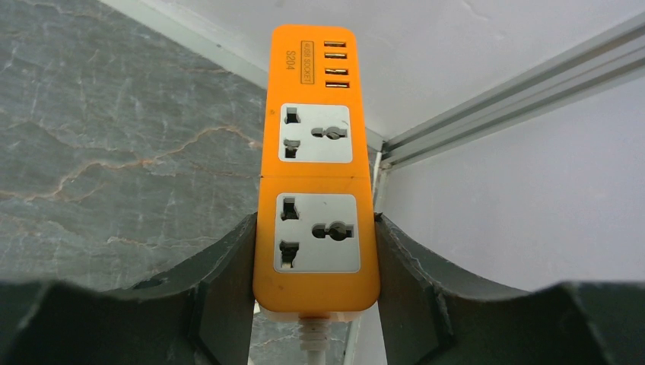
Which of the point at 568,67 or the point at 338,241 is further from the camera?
the point at 568,67

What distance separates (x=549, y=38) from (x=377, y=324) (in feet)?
0.978

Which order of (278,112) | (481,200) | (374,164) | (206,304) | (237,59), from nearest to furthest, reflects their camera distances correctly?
1. (206,304)
2. (278,112)
3. (481,200)
4. (237,59)
5. (374,164)

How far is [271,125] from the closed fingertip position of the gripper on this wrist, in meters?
0.049

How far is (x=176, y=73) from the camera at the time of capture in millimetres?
303

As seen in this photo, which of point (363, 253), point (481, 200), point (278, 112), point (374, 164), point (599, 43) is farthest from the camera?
point (374, 164)

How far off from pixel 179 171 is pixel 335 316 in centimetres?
21.5

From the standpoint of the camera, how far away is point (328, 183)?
0.142m

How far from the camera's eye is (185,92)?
303mm

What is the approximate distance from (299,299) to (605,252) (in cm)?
20.6

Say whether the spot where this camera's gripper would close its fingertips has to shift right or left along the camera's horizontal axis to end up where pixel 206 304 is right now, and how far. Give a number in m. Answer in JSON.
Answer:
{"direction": "left", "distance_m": 0.025}

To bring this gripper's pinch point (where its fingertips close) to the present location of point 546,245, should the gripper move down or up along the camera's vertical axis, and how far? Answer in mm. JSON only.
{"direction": "down", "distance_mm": 29}

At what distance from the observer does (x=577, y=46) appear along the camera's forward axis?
0.250 meters

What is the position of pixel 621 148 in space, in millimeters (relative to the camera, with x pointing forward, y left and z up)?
(219, -202, 24)

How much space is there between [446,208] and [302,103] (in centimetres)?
23.1

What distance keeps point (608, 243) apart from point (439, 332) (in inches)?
8.25

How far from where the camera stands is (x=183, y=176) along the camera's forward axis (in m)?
0.286

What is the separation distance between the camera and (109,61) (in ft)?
0.909

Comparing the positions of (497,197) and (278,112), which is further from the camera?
(497,197)

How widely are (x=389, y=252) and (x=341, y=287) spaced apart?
0.025 m

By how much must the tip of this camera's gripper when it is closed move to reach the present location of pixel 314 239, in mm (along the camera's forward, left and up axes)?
(-20, 1, -5)

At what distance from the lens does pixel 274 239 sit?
0.423 ft

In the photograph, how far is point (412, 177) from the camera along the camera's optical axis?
40.2 cm

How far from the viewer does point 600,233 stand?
0.211 meters

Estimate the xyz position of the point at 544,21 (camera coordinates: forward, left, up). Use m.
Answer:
(0.241, -0.166, 0.120)

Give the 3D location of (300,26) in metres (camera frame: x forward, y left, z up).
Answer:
(0.185, 0.011, 0.089)
